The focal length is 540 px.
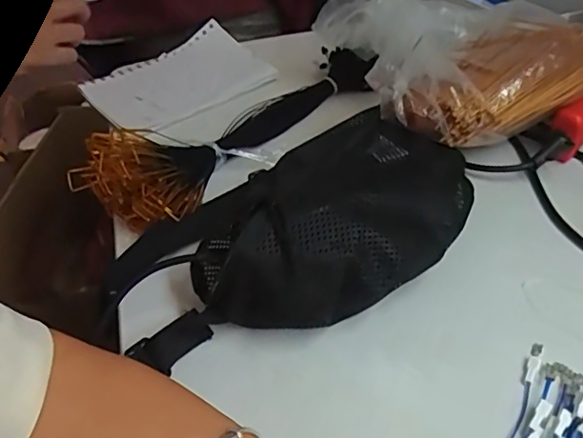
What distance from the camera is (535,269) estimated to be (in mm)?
420

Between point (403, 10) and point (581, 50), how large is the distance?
0.176m

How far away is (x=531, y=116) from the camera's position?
1.602ft

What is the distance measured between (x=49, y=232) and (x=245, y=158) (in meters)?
0.773

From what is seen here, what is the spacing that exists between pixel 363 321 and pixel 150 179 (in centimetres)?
20.6

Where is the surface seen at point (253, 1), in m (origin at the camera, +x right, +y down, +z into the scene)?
(-0.071, -0.412, 1.030)

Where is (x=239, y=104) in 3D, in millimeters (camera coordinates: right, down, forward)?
(-61, -134, 637)

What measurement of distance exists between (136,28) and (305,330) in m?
0.806

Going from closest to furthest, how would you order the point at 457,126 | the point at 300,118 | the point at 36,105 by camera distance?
the point at 457,126 < the point at 300,118 < the point at 36,105

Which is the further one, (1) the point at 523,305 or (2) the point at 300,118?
(2) the point at 300,118

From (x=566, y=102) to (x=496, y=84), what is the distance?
7.9cm

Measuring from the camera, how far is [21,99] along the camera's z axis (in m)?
1.510

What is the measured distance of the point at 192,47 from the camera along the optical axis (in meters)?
0.724

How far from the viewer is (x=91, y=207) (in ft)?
3.735

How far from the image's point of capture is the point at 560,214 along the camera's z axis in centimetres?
47.1

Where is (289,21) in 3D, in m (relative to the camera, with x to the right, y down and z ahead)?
(-0.005, -0.374, 1.029)

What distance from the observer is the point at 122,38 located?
1.026 meters

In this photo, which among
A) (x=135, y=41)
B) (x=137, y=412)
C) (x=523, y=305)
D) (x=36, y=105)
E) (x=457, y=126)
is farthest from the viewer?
(x=36, y=105)

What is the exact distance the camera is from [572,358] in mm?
359

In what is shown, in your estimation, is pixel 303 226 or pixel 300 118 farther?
pixel 300 118

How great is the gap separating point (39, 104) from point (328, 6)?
3.846 ft

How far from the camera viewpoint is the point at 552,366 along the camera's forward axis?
354mm

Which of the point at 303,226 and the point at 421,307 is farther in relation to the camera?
the point at 421,307
